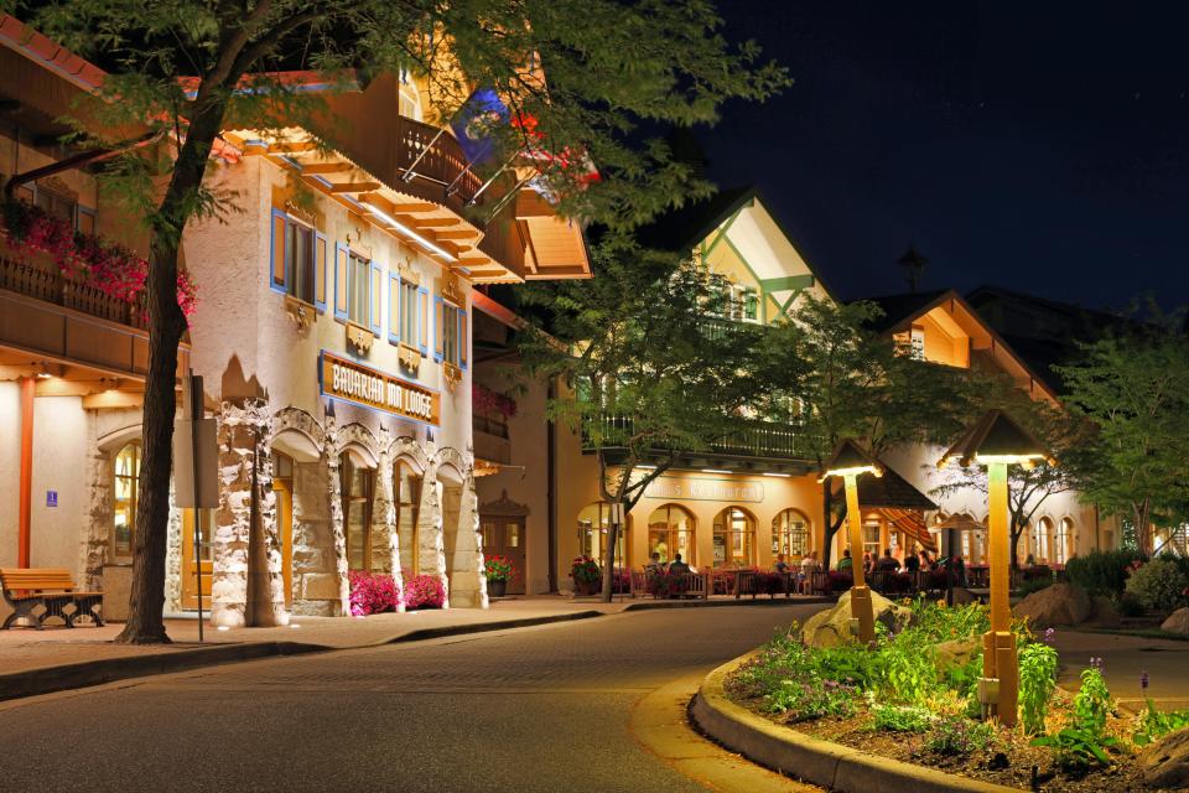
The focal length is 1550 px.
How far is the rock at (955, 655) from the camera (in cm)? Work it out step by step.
Edges: (934, 659), (982, 646)
Real size ≈ 38.2 cm
Size in pixels = √((982 − 934)² + (659 − 646)²) = 50 px
Depth = focal length × real size / size in pixels = 1550 × 38.2 / 50 = 1184.2 cm
